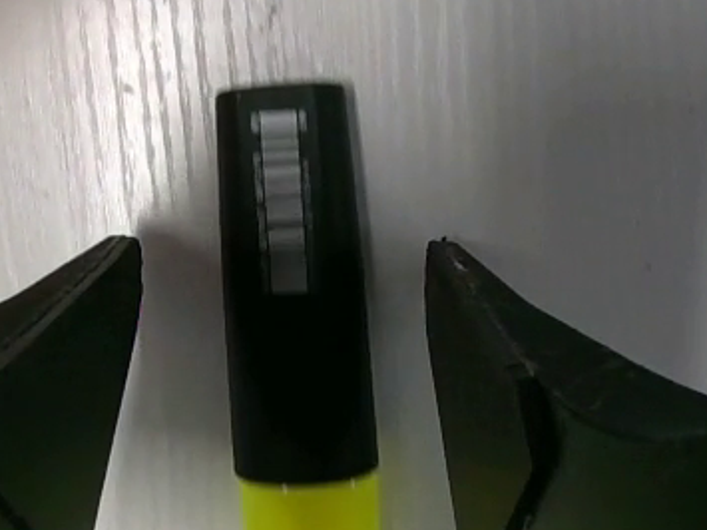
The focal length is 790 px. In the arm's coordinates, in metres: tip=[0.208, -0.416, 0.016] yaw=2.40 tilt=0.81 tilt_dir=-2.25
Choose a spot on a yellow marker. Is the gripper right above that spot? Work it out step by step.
Yellow marker: pixel (297, 343)
Going straight down, the gripper lands at: (279, 256)
Error right in the image ~ 0.004 m
Error up in the image ~ -0.014 m
Image right, in the arm's axes = (cos(yaw), sin(yaw)) = (cos(2.40), sin(2.40)) = (-0.737, 0.675)
Image up, in the arm's axes = (-sin(yaw), cos(yaw)) = (-0.675, -0.737)
Move = error right * image right + error up * image up = 0.004 * (-0.737, 0.675) + (-0.014) * (-0.675, -0.737) = (0.007, 0.013) m
New position = tip + move = (0.208, -0.416) + (0.007, 0.013) = (0.215, -0.403) m
Distance to move = sqrt(0.007**2 + 0.013**2) = 0.015 m
Lined up (within 0.02 m)? 0.015 < 0.02, so yes
